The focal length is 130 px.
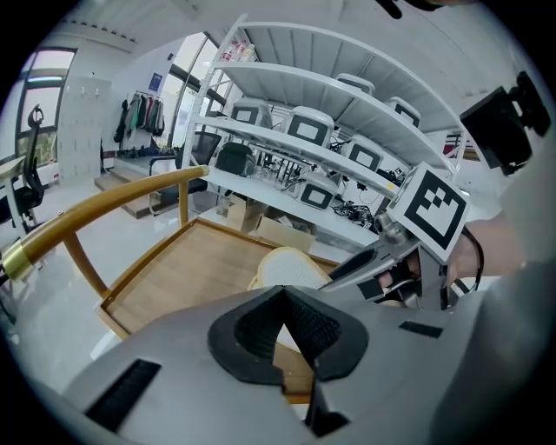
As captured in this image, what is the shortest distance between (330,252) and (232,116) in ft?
5.274

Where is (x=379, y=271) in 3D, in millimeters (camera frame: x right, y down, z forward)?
(94, 48, 106)

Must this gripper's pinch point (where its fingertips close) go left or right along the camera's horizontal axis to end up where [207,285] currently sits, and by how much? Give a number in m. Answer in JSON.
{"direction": "left", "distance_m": 0.134}

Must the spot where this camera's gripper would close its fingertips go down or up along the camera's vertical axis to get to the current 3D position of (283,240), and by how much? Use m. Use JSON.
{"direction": "down", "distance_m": 0.078}

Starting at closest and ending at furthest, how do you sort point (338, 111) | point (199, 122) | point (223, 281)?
point (223, 281)
point (199, 122)
point (338, 111)

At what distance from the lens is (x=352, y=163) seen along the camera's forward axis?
65.9cm

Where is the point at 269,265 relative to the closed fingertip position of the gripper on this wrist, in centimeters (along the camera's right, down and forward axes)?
(-2.5, 0.8, 7.1)

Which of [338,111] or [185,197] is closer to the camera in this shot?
[185,197]

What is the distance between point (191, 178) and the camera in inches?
10.01

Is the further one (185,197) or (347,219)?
(347,219)

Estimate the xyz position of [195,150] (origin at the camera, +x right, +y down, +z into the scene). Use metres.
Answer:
(-0.906, -0.754, 1.141)

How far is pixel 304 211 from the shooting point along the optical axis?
866 millimetres

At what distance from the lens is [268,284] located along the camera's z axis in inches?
6.76

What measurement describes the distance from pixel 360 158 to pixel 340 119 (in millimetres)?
463

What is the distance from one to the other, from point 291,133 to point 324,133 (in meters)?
0.206

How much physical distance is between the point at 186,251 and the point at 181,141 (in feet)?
18.719

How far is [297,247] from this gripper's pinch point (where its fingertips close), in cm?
85.6

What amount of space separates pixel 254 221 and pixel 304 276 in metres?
1.031

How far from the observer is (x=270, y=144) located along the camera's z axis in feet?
3.922

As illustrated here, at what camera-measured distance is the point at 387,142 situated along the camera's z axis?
0.900 metres

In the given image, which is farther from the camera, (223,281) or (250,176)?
(250,176)

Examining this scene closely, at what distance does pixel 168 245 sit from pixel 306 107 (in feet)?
3.190

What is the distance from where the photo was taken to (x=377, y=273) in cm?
10.7

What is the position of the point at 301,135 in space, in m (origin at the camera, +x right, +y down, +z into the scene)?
(0.124, -0.545, 0.730)

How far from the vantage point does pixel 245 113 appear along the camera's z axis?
31.59 inches

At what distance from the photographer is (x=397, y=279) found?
104 mm

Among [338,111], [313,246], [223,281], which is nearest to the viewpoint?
[223,281]
